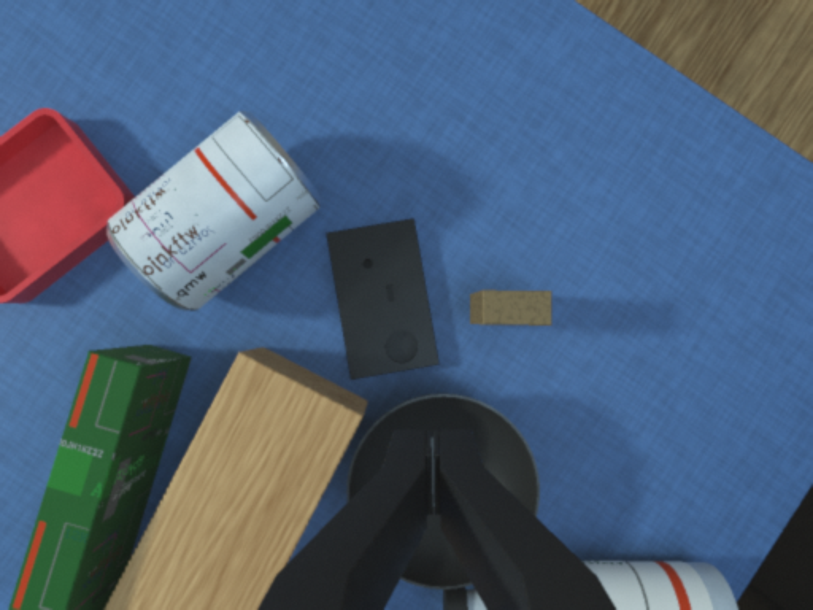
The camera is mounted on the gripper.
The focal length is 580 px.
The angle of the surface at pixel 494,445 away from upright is 48 degrees.
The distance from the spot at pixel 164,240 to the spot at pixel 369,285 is 13.0 centimetres.
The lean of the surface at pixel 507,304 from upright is 90 degrees.
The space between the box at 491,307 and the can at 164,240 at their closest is 11.3 centimetres.
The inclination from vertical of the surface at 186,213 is 88 degrees.
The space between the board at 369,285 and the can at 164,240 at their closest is 1.8 centimetres.
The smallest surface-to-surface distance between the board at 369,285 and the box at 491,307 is 2.6 centimetres.
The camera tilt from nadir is 2 degrees.
